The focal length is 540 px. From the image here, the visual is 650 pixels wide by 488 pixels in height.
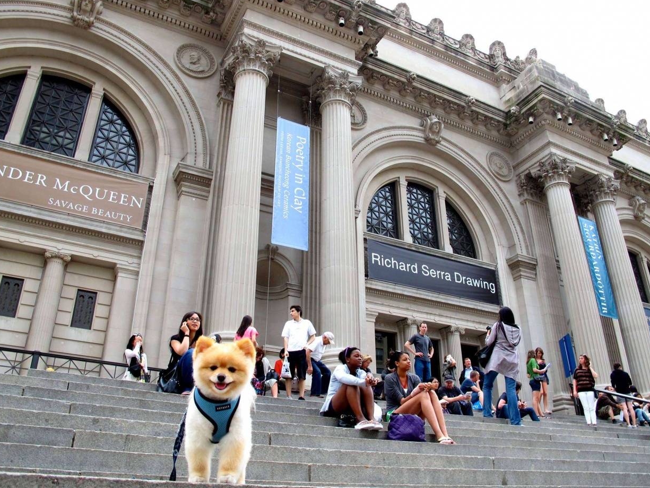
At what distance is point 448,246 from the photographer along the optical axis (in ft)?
68.8

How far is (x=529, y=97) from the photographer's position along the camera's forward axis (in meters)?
22.3

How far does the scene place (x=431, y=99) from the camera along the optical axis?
21961mm

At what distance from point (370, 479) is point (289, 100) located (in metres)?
15.2

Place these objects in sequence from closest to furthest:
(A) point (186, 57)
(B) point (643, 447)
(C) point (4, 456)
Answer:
(C) point (4, 456) → (B) point (643, 447) → (A) point (186, 57)

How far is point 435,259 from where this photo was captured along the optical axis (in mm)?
19940

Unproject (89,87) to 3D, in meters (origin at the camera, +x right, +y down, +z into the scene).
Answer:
(-7.26, -4.82, 16.64)

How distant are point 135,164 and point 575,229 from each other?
52.3ft

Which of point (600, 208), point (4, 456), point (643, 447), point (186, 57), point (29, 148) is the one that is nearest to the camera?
point (4, 456)

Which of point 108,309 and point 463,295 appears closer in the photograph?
point 108,309

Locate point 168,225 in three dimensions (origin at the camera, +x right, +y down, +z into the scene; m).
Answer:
(-4.48, -0.53, 15.47)

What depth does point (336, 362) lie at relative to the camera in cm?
1334

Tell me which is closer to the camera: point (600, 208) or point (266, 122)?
point (266, 122)

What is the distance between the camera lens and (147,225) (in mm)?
15259

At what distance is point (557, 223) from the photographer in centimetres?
2081

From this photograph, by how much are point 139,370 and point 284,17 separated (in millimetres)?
11977

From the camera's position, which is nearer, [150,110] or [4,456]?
[4,456]

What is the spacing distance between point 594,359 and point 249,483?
16.7 m

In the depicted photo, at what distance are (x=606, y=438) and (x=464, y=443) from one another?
4520mm

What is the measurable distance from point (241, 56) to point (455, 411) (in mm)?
11348

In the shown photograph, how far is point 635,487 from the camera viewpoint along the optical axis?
7.03 m

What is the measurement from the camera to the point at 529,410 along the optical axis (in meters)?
12.0

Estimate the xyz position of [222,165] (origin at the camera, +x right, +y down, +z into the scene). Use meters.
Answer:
(-3.08, -2.37, 16.26)
